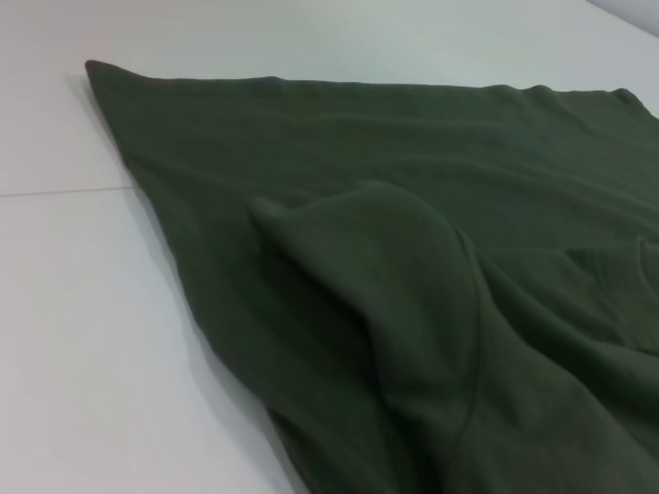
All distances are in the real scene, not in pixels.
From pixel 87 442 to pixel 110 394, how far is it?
0.021 meters

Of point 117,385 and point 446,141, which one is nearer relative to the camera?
point 117,385

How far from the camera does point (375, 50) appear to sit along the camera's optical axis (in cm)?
59.3

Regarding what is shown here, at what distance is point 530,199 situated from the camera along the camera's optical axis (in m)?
0.416

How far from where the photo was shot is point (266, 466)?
21.8 cm

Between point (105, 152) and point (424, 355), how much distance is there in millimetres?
210

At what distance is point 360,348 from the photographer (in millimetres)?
271

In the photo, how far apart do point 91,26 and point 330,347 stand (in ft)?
1.175

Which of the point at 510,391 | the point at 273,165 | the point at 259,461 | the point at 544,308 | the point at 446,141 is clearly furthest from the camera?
the point at 446,141

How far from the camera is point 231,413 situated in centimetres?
23.3

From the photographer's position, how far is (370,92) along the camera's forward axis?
0.493 meters

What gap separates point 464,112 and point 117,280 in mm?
331

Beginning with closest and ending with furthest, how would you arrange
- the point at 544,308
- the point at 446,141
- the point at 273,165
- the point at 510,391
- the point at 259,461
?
1. the point at 259,461
2. the point at 510,391
3. the point at 544,308
4. the point at 273,165
5. the point at 446,141

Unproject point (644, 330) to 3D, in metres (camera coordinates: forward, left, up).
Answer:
(0.326, -0.165, -0.041)

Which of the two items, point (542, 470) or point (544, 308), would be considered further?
point (544, 308)

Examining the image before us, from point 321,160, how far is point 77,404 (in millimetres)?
224

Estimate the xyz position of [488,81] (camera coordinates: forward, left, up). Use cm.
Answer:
(59.5, -15.6, 16.0)

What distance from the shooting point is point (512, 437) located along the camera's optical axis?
0.247 m

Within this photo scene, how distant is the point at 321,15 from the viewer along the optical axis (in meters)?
0.641

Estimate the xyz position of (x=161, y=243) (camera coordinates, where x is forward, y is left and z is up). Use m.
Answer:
(0.301, 0.077, 0.004)

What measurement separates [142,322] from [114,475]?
0.070 meters

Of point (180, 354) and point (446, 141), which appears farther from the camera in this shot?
point (446, 141)

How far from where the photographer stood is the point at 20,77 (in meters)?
0.399
